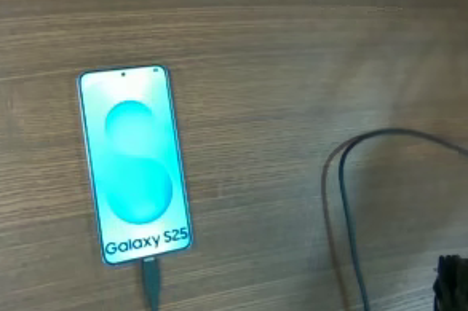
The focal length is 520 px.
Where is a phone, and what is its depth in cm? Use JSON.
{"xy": [130, 129], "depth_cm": 39.8}
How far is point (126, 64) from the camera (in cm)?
41.2
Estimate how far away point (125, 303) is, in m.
0.389
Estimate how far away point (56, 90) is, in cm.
39.2
